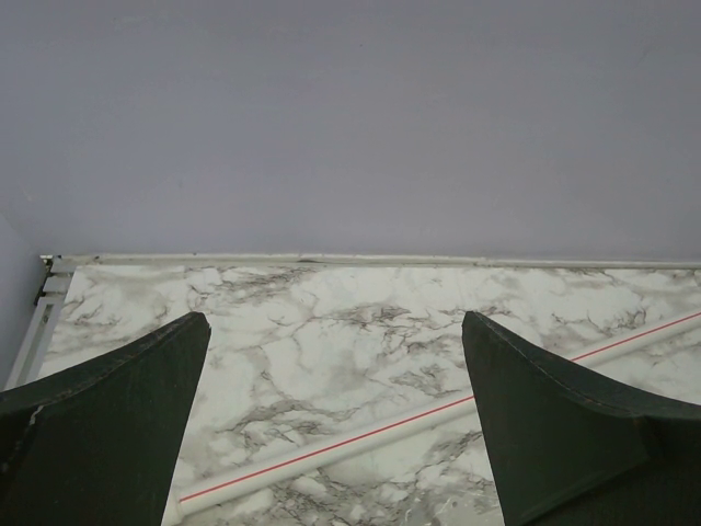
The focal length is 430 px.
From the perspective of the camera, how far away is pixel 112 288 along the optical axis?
0.54 meters

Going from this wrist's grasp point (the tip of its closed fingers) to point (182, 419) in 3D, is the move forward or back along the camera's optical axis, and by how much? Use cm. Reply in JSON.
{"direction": "back", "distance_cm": 2.1}

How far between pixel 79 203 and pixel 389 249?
1.290 feet

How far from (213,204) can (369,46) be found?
263 millimetres

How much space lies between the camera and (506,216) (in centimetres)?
56.6

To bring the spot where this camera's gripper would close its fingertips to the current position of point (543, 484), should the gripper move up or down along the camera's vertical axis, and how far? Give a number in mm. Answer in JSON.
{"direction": "down", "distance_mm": 25}

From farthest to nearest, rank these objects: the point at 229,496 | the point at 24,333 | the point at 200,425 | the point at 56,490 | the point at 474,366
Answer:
the point at 24,333, the point at 200,425, the point at 229,496, the point at 474,366, the point at 56,490

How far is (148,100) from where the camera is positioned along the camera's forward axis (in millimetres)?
396

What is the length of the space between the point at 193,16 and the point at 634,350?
0.64m

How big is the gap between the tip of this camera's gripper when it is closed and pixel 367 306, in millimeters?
423

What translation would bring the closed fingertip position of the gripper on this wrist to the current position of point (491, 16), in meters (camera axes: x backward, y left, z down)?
(-0.198, -0.119, -0.224)

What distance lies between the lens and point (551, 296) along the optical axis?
2.011 ft

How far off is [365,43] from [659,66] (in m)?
0.28

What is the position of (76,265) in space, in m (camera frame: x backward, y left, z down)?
(-0.563, 0.368, -0.003)

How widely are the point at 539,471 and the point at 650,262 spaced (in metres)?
0.73

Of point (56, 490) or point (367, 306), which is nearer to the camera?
point (56, 490)

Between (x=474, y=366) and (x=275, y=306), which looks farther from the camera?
(x=275, y=306)

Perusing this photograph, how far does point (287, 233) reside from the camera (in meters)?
0.57

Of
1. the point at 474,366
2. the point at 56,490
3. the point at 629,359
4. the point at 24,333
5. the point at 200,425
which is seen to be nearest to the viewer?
the point at 56,490

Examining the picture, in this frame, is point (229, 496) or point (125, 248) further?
point (125, 248)

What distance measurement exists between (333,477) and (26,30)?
48.4cm

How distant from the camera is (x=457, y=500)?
0.44 meters

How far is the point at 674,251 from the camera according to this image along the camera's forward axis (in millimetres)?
661

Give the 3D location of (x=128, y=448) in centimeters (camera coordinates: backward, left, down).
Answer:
(-9.8, 5.2, 4.2)

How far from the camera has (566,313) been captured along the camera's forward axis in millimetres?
600

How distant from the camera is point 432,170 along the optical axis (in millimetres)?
489

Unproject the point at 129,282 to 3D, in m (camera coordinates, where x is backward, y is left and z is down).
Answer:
(-0.550, 0.290, 0.018)
